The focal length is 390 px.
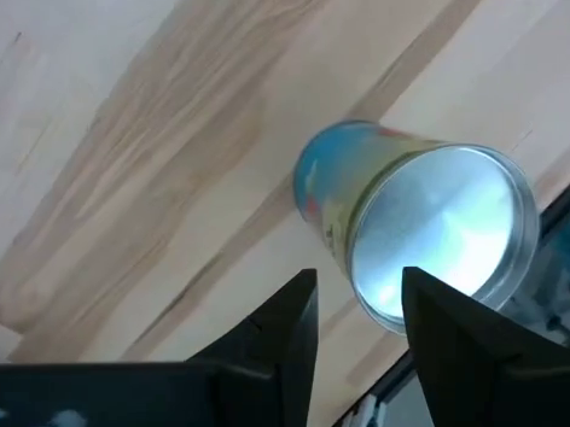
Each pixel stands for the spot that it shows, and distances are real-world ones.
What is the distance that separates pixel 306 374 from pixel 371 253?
5.3 cm

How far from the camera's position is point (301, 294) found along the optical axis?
8.6cm

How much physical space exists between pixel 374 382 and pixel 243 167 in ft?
0.571

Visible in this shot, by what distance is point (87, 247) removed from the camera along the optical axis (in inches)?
8.05

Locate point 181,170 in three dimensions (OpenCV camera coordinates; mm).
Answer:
(-50, -21, 199)

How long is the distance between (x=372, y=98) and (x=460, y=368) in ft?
0.528

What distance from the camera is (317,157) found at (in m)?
0.181

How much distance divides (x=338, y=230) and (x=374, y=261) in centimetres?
1.6

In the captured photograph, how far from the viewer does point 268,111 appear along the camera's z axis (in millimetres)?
196

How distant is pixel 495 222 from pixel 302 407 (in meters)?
0.093

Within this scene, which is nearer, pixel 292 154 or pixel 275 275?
pixel 292 154

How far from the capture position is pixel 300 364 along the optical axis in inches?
2.89

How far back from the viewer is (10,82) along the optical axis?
6.98 inches

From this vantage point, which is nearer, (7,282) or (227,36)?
(227,36)

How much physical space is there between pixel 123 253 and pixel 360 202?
0.139 metres

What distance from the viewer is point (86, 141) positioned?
18.9 centimetres

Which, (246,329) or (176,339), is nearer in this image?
(246,329)

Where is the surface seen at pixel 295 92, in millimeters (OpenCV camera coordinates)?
(6, -60, 195)

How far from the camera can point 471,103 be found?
0.210m

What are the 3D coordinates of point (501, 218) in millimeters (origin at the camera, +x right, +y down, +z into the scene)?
(75, 2, 128)

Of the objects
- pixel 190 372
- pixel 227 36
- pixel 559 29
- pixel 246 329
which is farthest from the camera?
pixel 559 29

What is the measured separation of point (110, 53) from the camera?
0.179m

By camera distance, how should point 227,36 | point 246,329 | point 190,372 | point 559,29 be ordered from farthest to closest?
1. point 559,29
2. point 227,36
3. point 246,329
4. point 190,372
